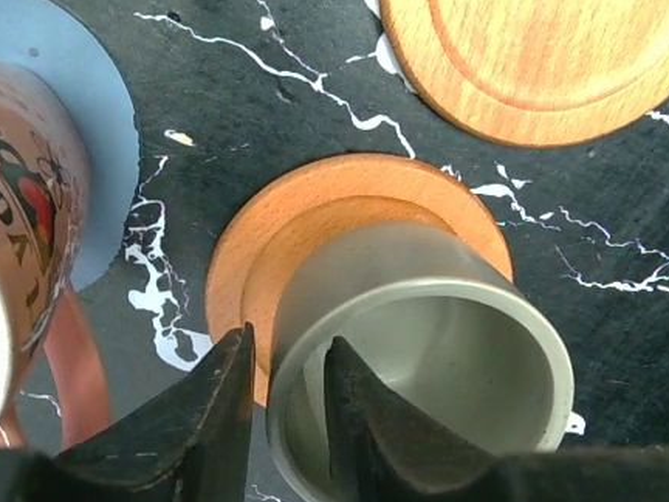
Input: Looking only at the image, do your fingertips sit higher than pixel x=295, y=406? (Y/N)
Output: Y.
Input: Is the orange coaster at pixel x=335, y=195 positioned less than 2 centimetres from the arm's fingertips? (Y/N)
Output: N.
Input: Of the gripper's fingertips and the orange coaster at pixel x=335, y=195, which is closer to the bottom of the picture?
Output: The gripper's fingertips.
